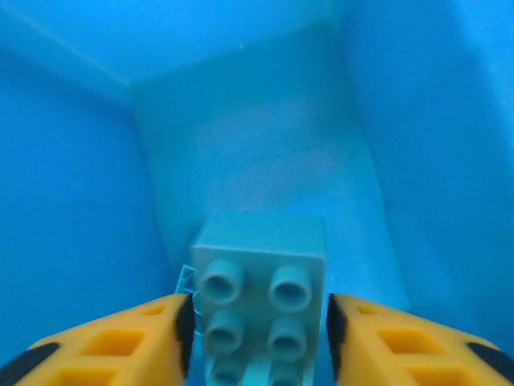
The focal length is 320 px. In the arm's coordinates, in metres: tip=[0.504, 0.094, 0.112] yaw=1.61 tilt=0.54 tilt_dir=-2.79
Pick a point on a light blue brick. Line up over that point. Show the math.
Light blue brick: at (259, 298)
Where the gripper would land: (261, 308)
Error right in the picture ≈ 0.001 m
Error up in the picture ≈ 0.006 m
Picture right, in the arm's axes = (cos(yaw), sin(yaw)) = (cos(1.61), sin(1.61)) = (-0.039, 0.999)
Picture up, in the arm's axes = (-sin(yaw), cos(yaw)) = (-0.999, -0.039)
Move = error right × picture right + error up × picture up = 0.001 × (-0.039, 0.999) + 0.006 × (-0.999, -0.039) = (-0.006, 0.001) m
Goal = tip + move = (0.504, 0.094) + (-0.006, 0.001) = (0.498, 0.095) m
Length of the move = √((-0.006)² + 0.001²) = 0.006 m
Lined up to begin with (within 0.02 m)? 0.006 < 0.02, so yes
